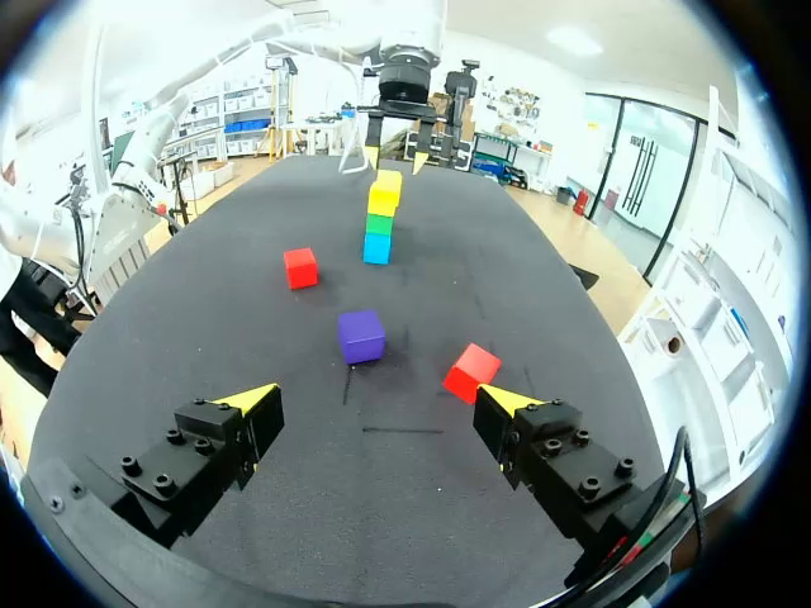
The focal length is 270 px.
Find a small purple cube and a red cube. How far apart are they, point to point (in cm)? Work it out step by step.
Small purple cube: at (361, 335), depth ≈ 19.7 cm
Red cube: at (477, 366), depth ≈ 18.3 cm
Offset in the image plane ≈ 8.7 cm
Depth offset = 19.7 − 18.3 = 1.4 cm
Straight-line distance = √(offset in the image plane² + depth offset²) = √(8.7² + 1.4²) = 8.8 cm
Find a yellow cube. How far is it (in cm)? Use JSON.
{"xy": [384, 193], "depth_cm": 27.6}
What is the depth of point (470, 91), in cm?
184.5
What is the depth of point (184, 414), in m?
0.057
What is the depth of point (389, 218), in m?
0.295
